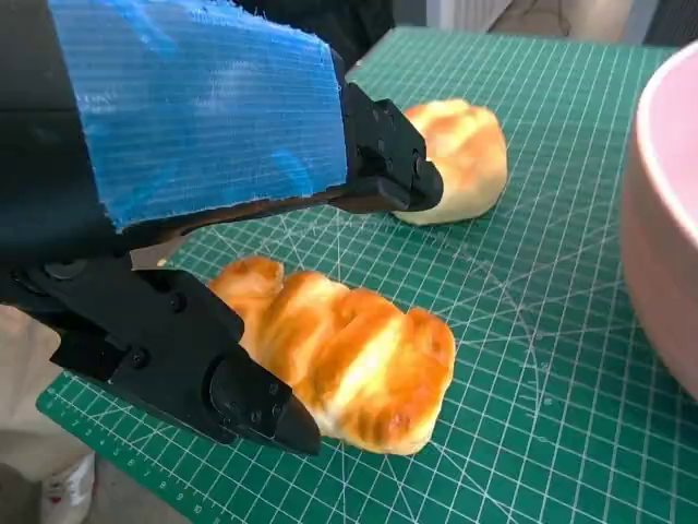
**I need the depth offset of pixel [566, 206] relative to pixel [533, 321], please. Answer in a sentence.**
Along the optical axis, pixel [566, 206] is offset behind pixel [533, 321] by 1.7in.

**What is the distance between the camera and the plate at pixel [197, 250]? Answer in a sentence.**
The camera can't see the plate from here.

**Which sits in front relative to the camera, pixel [22, 498] or the round bun at pixel [465, 158]? Answer in a sentence.**
In the depth comparison of pixel [22, 498] and the round bun at pixel [465, 158], the closer one is the round bun at pixel [465, 158].

**Tell me the distance between the camera and the golden twisted bread at pixel [344, 360]. Answer in a sentence.**
From the viewpoint of this photo, the golden twisted bread at pixel [344, 360] is 5.8in away.

